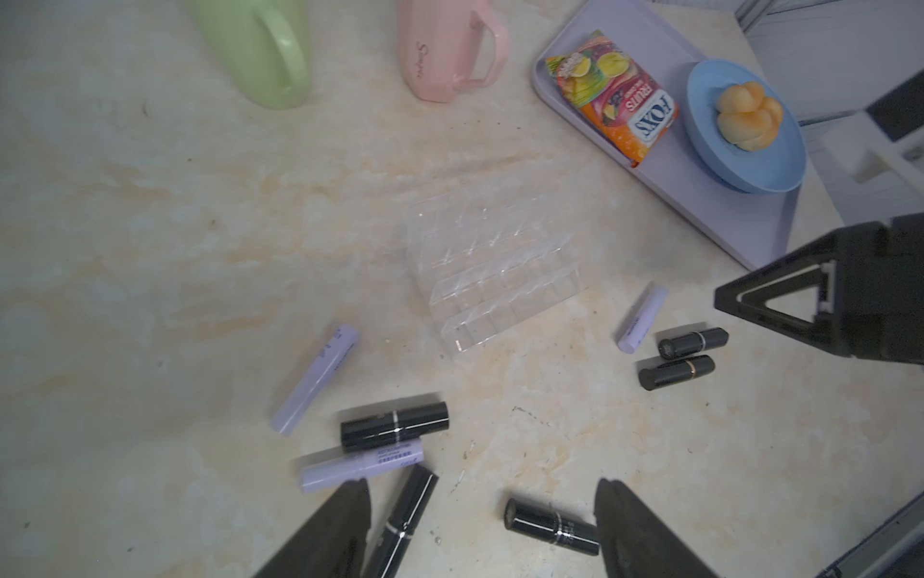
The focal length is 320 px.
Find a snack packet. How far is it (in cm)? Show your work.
Location: (608, 87)
Endpoints: (574, 52), (658, 137)
Size in pixels = sqrt((658 - 574)^2 + (137 - 52)^2) = 120 px
Actual size: about 12.8 cm
Depth = focal length * actual size / size in pixels = 320 * 12.8 / 120 = 34.1 cm
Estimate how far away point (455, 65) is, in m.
0.288
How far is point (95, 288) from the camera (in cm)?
21.4
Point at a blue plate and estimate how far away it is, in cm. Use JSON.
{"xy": [765, 171], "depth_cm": 42.3}
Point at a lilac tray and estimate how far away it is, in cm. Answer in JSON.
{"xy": [746, 221], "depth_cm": 40.6}
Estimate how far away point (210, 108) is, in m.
0.267
